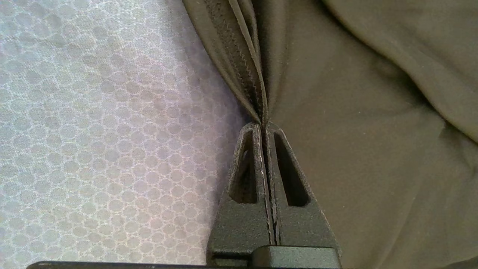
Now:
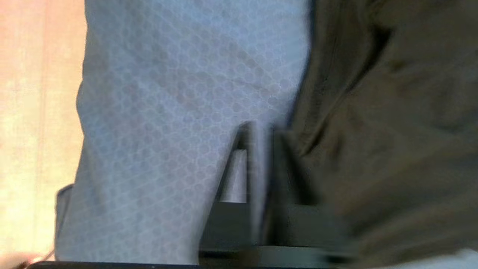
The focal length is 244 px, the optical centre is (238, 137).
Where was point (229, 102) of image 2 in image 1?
[15, 68]
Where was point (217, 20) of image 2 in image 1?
out of view
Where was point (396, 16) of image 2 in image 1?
out of view
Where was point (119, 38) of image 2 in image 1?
out of view
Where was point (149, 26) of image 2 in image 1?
out of view
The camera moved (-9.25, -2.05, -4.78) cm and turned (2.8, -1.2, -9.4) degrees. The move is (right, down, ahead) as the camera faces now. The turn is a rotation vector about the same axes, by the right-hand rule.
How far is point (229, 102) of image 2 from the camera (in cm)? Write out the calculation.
In image 1: (15, 68)
Lens distortion: small
Corrected for the turn = (15, 68) rotated by (-2.8, 1.2, 9.4) degrees = (40, 48)
Parallax in x = 40 - 229 = -189 px
Pixels from centre = 40 - 238 = -198 px
Depth = (focal length × move right - pixels from centre × move ahead) / parallax = (244 × (-9.25) - (-198) × (-4.78)) / (-189) = (-2257 - 946.44) / (-189) = -3203.44 / (-189) = 16.9 cm
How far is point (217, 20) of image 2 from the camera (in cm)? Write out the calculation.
In image 1: out of view, so can't triangulate
Depth by eye ≈ 16.6 cm
